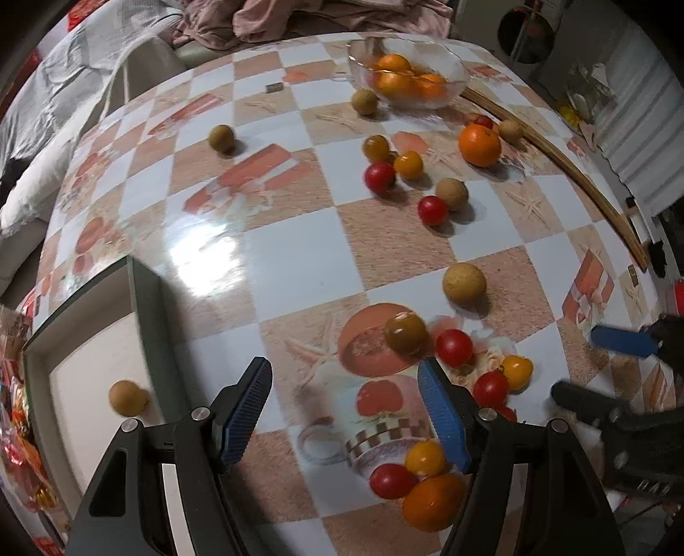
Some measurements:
Point (202, 90) or point (387, 266), farther from camera? Return JSON. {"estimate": "point (202, 90)"}
distance from camera to point (184, 196) (cm)? Return JSON. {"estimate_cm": 17.6}
How distant is point (319, 401) from point (234, 285) (cm)? Return JSON. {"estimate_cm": 8.7}
Give me the range from the camera to point (384, 411). Report lengths in cm. Return JSON. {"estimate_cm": 13.4}
depth from camera for point (430, 336)
Report lengths in cm. Return JSON. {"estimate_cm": 14.7}
How far into the scene is point (234, 285), counting from the camera (cm)? Return JSON. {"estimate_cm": 15.5}
What depth would a depth sensor at the camera report for point (319, 401) (cm)? Return JSON. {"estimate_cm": 13.6}
